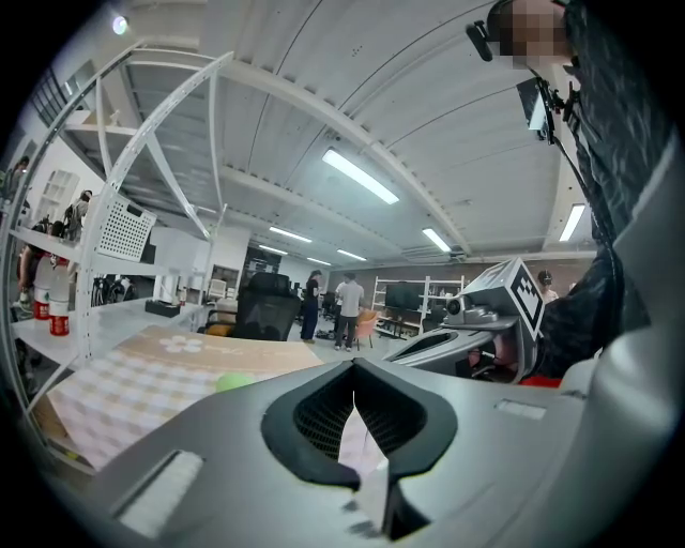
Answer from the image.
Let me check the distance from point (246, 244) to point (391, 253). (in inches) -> 193.3 in.
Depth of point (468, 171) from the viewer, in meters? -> 1.589 m.
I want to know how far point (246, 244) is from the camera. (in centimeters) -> 509.0 cm.
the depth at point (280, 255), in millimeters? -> 5366 mm.
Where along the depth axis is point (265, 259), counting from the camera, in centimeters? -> 514.5 cm.
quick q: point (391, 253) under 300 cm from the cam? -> Nope.
